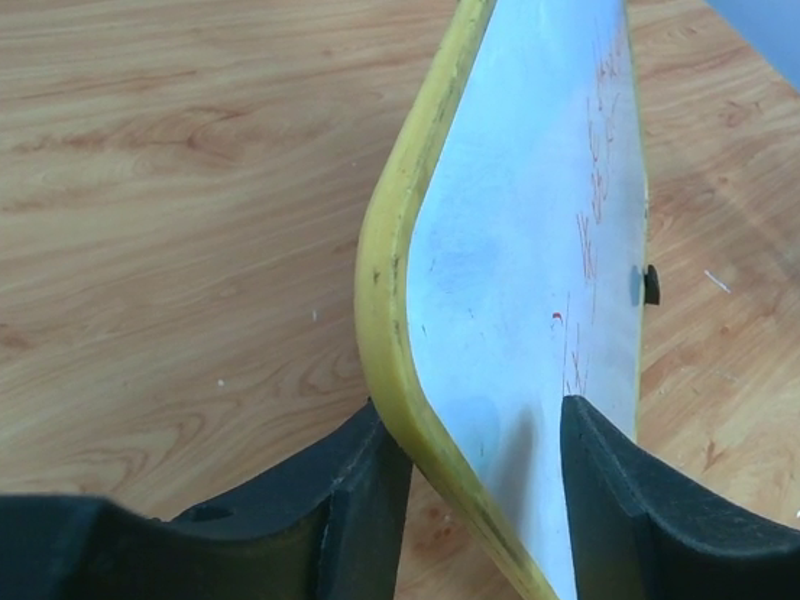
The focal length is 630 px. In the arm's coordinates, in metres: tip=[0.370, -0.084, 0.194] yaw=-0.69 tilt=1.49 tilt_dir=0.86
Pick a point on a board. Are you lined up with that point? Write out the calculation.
Board: pixel (502, 237)
Where the gripper would land if lowered vertically: (486, 402)
Error right in the picture ≈ -0.009 m (as if seen from straight overhead; perspective puts the point's pixel right of the landing spot)
Error up in the picture ≈ 0.019 m
Picture right, in the arm's axes = (cos(yaw), sin(yaw)) = (cos(-0.69), sin(-0.69)) = (0.771, -0.637)
Picture up, in the arm's axes = (-sin(yaw), cos(yaw)) = (0.637, 0.771)
Move = error right · picture right + error up · picture up = -0.009 · (0.771, -0.637) + 0.019 · (0.637, 0.771) = (0.005, 0.020) m
New position = tip + move = (0.370, -0.084) + (0.005, 0.020) = (0.375, -0.064) m
Distance to move = √(0.005² + 0.020²) = 0.021 m
Lined up (within 0.02 m)? 0.021 ≥ 0.02, so no
